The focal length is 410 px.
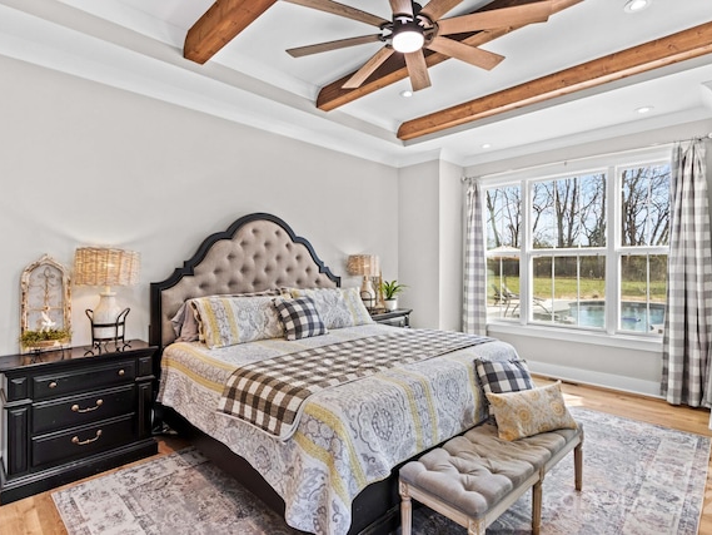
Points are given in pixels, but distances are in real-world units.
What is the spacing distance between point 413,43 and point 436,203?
9.39ft

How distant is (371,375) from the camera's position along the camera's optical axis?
6.99ft

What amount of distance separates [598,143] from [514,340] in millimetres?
2405

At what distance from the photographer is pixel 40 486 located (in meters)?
2.37

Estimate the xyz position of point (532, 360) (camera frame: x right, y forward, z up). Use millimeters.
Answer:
(2107, 4806, -1105)

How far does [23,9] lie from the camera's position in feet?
7.81

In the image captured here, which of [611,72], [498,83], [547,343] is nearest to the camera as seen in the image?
[611,72]

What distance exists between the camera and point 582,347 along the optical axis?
14.5ft

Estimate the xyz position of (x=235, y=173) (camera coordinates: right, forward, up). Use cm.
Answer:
(-110, 375, 86)

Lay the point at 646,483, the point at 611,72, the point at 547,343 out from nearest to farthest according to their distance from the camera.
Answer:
the point at 646,483
the point at 611,72
the point at 547,343

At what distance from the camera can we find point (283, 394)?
6.28ft

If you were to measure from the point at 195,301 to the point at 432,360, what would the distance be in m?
1.78

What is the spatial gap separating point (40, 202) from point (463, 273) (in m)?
4.39

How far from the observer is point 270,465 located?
1919 millimetres

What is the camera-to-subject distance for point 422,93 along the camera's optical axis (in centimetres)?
387

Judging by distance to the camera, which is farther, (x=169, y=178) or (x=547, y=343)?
(x=547, y=343)

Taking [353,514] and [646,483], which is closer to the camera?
[353,514]

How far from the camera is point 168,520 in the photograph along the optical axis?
6.86 feet

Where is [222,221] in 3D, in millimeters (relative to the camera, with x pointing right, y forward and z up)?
(-1198, 3664, 415)

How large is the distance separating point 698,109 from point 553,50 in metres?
1.68

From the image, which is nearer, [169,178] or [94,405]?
[94,405]

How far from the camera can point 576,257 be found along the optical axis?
4.56 metres

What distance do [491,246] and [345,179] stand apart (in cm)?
210
